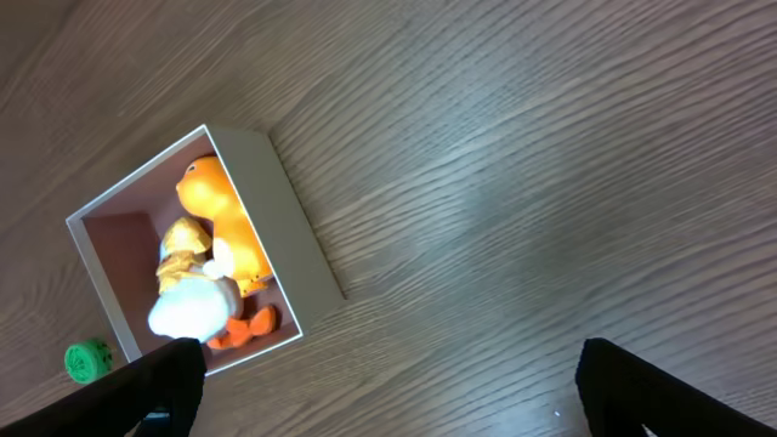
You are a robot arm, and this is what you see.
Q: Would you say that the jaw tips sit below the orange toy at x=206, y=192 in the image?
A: yes
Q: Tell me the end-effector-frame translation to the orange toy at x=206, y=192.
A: 16.5 cm to the left, then 5.8 cm down, then 26.5 cm forward
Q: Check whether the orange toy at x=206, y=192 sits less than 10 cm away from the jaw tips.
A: no
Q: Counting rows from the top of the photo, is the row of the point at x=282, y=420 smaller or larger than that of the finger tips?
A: larger
